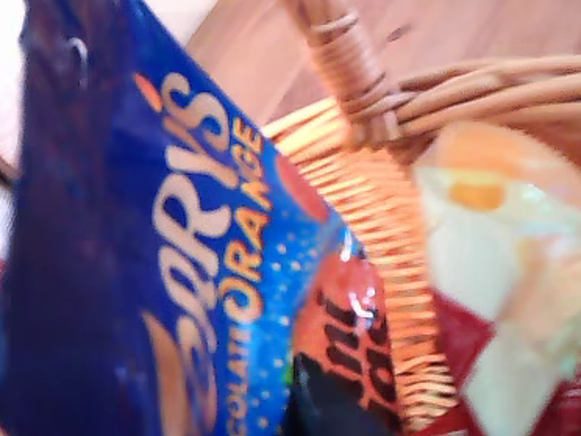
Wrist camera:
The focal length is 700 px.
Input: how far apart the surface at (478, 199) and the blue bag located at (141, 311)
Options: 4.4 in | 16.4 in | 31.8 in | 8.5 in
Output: 4.4 in
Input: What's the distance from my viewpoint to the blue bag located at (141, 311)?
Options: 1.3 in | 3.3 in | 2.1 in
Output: 3.3 in
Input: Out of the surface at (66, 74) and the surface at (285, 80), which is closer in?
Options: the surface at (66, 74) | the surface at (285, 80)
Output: the surface at (66, 74)
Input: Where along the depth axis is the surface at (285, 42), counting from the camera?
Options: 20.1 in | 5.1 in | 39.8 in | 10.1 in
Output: 20.1 in
